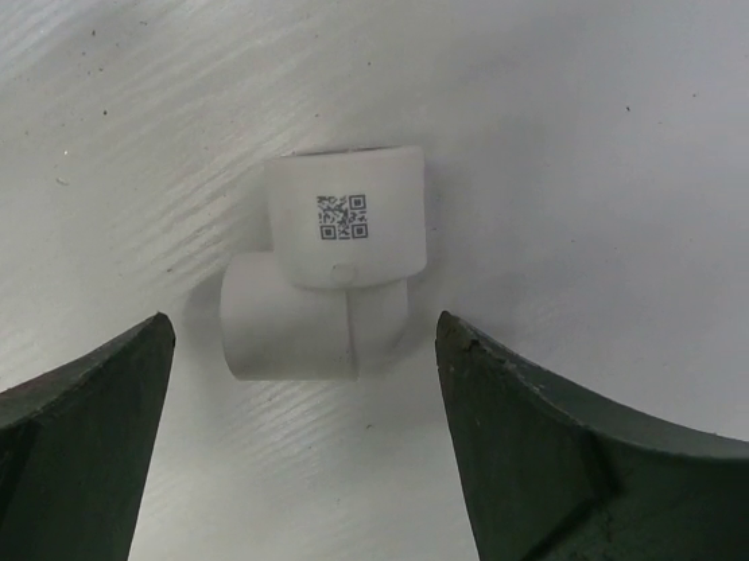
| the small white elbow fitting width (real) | 0.05 metres. |
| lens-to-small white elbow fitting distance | 0.13 metres. |
